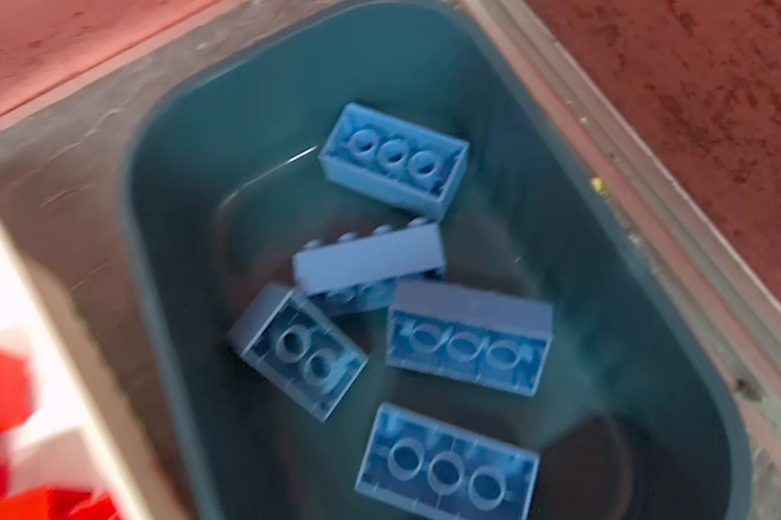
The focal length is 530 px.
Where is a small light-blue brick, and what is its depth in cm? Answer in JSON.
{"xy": [349, 273], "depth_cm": 22.8}
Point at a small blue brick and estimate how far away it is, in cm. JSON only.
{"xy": [439, 470], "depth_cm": 20.5}
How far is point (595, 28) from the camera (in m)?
0.316
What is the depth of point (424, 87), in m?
0.262
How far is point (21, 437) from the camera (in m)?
0.257
